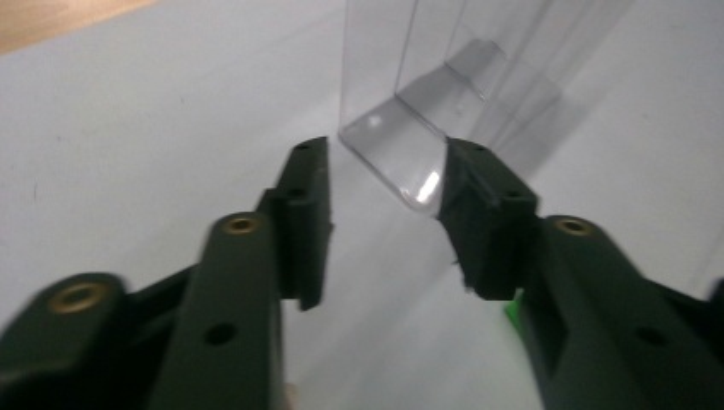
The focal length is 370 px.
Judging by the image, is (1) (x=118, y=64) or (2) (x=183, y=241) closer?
(2) (x=183, y=241)

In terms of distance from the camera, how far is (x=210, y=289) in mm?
63

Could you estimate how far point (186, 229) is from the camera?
149mm

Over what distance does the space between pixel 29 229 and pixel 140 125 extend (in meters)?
0.061

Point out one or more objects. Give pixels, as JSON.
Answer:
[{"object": "green highlighter", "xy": [513, 313]}]

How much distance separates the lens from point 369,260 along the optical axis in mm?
150

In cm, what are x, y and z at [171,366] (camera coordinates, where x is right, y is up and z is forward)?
(-2.6, -2.2, 5.0)

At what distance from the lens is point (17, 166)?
0.156 metres

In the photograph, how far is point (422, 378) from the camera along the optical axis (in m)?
0.130

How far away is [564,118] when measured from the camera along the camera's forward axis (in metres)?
0.203

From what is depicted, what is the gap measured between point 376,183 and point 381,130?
0.099ft

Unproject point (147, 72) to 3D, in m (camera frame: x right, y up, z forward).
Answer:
(-0.111, 0.068, 0.190)

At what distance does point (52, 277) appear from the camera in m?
0.134

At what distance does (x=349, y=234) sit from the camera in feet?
0.510

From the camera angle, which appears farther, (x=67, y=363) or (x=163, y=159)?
(x=163, y=159)

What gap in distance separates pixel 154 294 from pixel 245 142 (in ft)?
0.377

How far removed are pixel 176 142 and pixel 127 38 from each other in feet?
0.269
